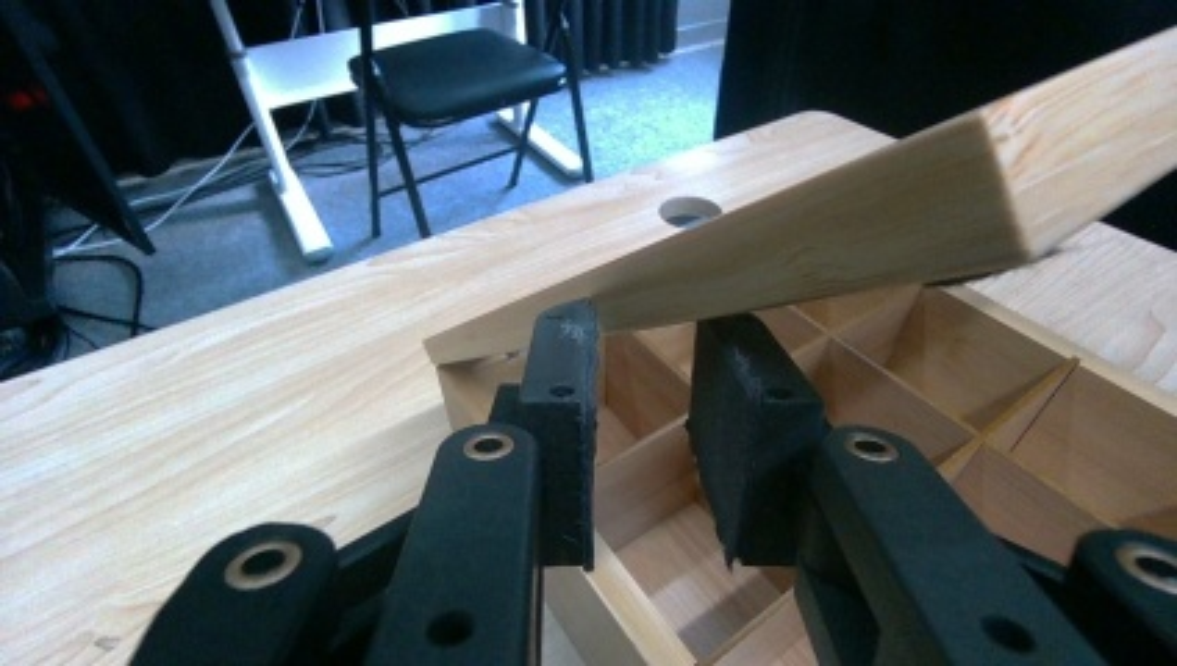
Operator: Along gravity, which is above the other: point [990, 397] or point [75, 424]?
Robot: point [990, 397]
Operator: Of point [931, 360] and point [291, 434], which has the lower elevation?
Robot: point [291, 434]
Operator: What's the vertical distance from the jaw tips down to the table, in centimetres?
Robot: 16.9 cm
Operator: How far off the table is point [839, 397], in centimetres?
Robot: 4.9 cm
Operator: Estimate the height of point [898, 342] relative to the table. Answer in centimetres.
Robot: 3.5 cm
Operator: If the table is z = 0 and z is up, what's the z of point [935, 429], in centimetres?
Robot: 6.6 cm
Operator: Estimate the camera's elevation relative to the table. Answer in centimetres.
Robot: 24.9 cm
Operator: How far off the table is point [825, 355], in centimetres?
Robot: 6.4 cm
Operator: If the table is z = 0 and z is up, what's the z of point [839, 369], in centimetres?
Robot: 6.2 cm
